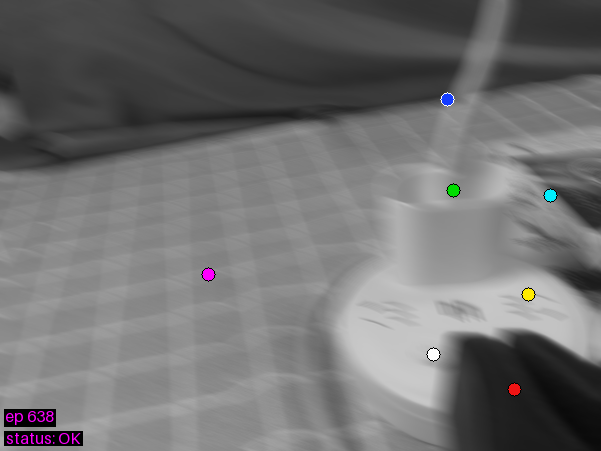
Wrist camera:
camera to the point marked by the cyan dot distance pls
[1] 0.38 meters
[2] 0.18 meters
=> 1
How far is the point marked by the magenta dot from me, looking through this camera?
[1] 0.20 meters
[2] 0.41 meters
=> 2
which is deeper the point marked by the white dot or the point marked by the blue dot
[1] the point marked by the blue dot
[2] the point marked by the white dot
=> 1
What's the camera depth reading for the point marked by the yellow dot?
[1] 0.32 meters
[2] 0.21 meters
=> 1
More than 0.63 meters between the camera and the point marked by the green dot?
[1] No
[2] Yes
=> 1
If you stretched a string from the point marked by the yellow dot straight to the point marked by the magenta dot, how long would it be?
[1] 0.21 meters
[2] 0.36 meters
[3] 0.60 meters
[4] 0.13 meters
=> 1
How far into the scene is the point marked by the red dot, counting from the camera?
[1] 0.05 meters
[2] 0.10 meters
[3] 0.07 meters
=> 2
